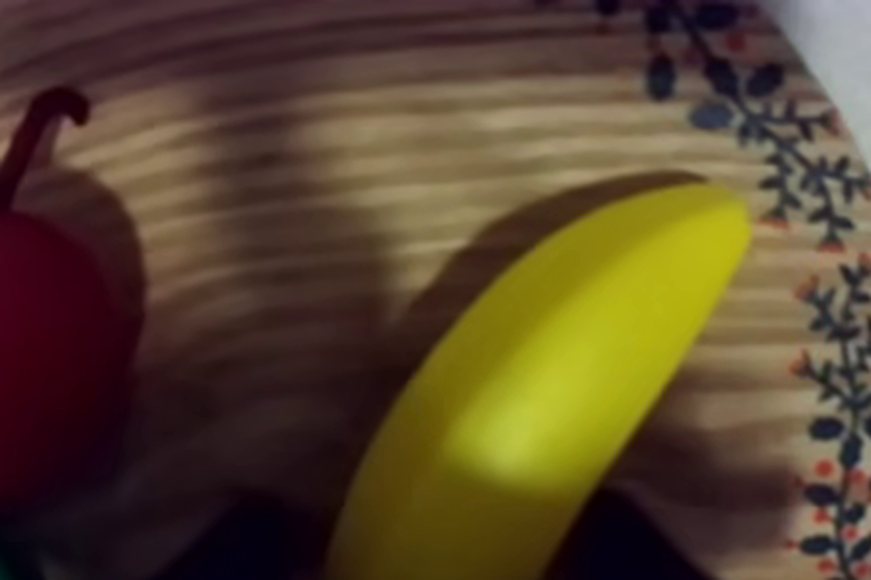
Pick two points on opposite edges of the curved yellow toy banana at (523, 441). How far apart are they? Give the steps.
Actual span ≈ 2.9 cm
Opposite edges: (413, 378), (597, 484)
Span in the image = √((597 − 413)² + (484 − 378)²) = 212 px
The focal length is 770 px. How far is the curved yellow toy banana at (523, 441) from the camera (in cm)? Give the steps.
Depth = focal length × actual span / span in the image = 770 × 2.9 / 212 = 10.5 cm
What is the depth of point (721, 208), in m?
0.104
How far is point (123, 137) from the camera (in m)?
0.114
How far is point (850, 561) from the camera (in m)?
0.140
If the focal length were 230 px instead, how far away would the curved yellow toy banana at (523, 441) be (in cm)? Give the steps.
Depth = focal length × actual span / span in the image = 230 × 2.9 / 212 = 3.1 cm
